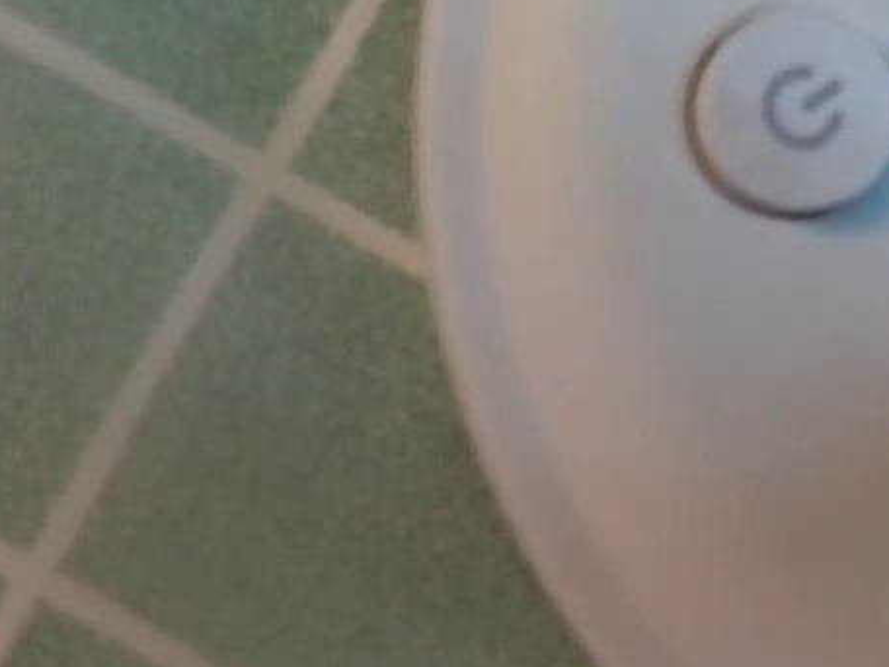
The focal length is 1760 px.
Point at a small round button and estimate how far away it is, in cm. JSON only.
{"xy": [794, 112], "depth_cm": 12.8}
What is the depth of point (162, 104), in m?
0.155
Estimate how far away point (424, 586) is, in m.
0.152
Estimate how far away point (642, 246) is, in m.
0.128
